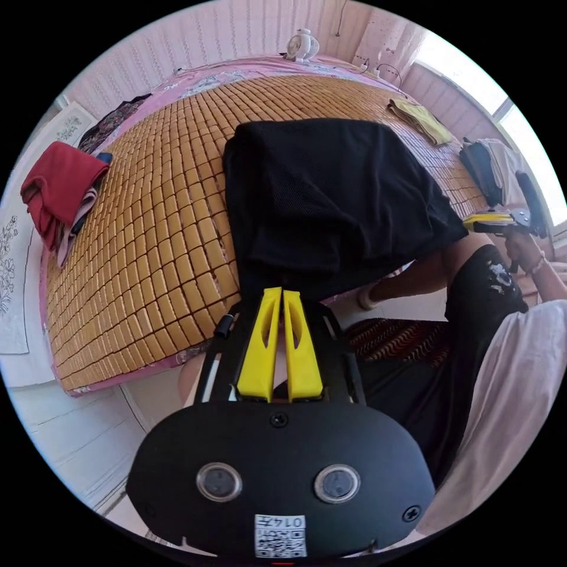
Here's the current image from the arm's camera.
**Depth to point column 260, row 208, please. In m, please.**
I'd estimate 0.216 m.

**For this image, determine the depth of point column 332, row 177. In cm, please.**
Close to 23.1 cm.

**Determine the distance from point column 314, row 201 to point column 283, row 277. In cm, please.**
About 11.0 cm.

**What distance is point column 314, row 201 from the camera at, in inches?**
The camera is 8.0 in from point column 314, row 201.

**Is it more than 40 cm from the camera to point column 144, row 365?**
Nope.

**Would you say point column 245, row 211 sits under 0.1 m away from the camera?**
Nope.

